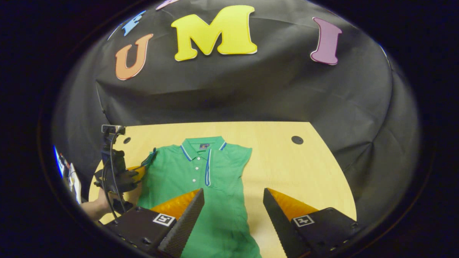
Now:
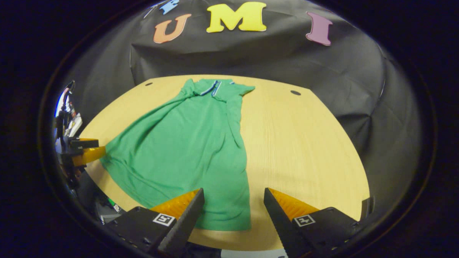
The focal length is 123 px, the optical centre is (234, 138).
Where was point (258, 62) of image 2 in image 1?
[250, 99]
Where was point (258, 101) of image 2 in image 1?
[261, 179]
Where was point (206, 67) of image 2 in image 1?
[186, 110]
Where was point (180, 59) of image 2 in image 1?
[153, 100]
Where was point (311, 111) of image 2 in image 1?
[317, 172]
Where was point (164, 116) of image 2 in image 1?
hidden
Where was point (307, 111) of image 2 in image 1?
[312, 176]
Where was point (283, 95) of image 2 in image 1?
[286, 154]
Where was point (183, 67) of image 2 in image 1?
[160, 110]
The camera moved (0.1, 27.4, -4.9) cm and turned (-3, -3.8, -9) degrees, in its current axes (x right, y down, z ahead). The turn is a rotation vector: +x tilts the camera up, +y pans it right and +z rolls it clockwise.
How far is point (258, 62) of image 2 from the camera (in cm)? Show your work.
Same point in image 1: (250, 99)
Lens distortion: too large to triangulate
Depth ~ 54.8 cm
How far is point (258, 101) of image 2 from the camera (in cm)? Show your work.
Same point in image 1: (261, 179)
Lens distortion: too large to triangulate
Depth ~ 38.8 cm
